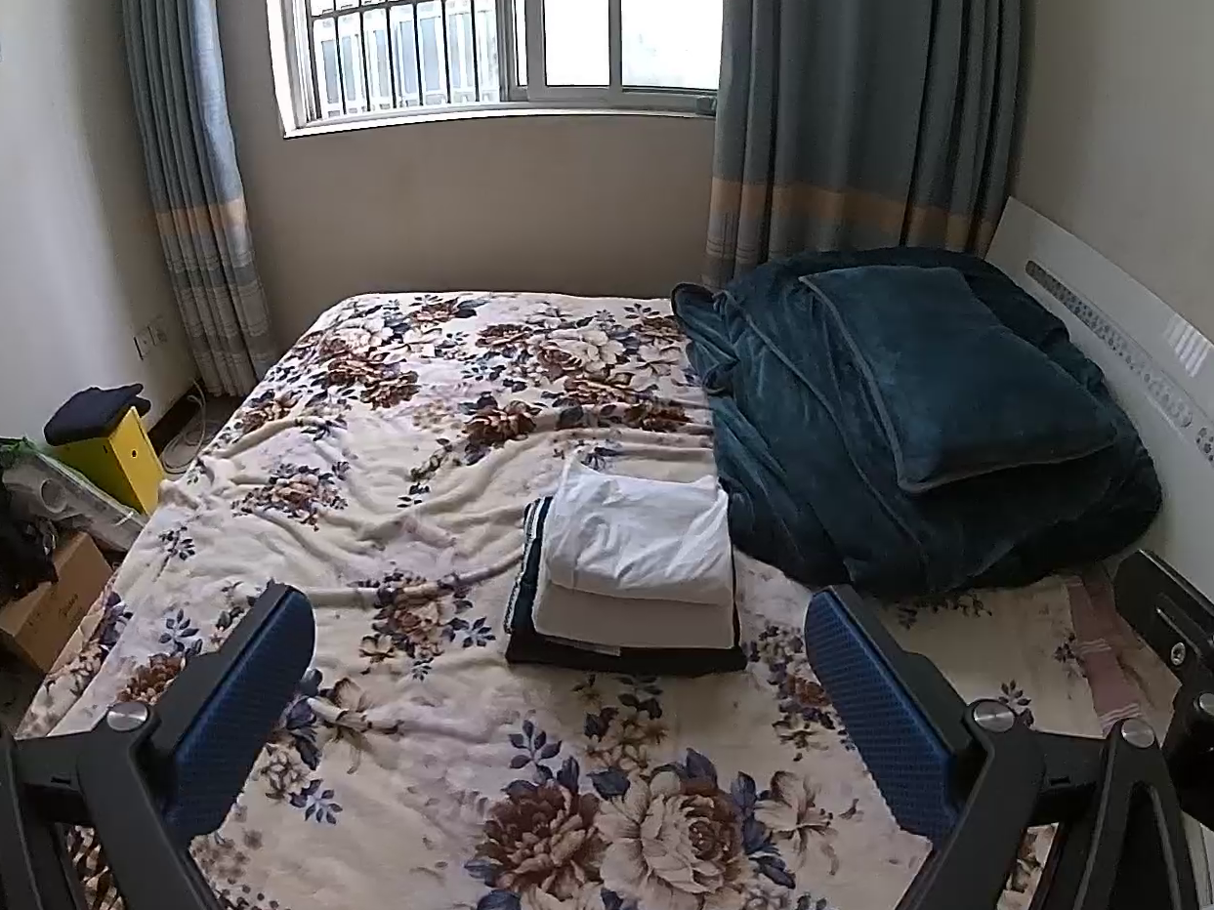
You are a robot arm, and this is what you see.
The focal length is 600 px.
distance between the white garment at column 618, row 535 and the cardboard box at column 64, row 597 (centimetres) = 121.0
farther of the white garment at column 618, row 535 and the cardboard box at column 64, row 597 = cardboard box
